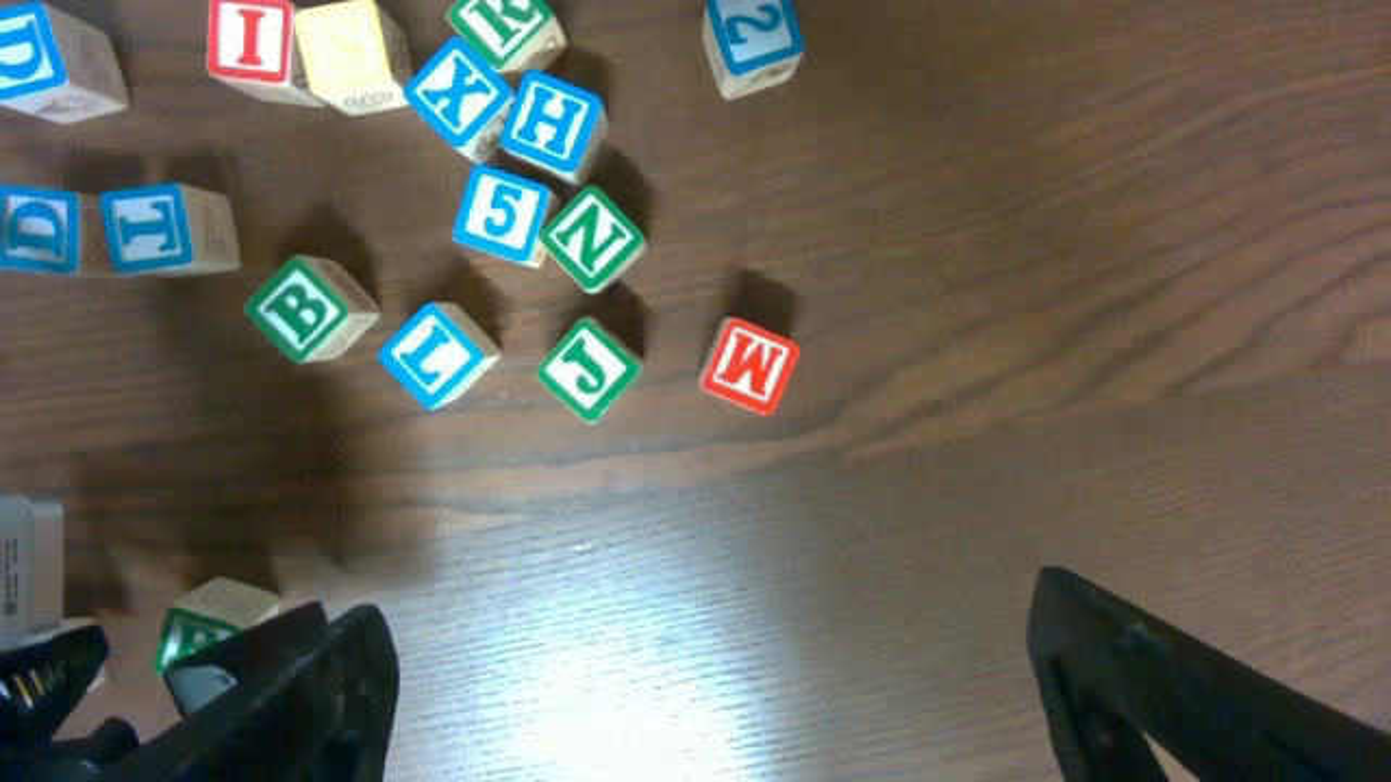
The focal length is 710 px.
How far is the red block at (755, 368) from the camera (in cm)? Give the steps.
Real size ≈ 3.2 cm
Edge pixels: (711, 350), (787, 382)
Size in pixels = √((787 − 711)² + (382 − 350)²) = 82 px
Distance from the camera = focal length × real size ÷ size in pixels = 710 × 3.2 ÷ 82 = 27.7 cm
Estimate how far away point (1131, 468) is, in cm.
31.1
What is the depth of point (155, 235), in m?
0.261
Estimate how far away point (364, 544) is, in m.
0.306
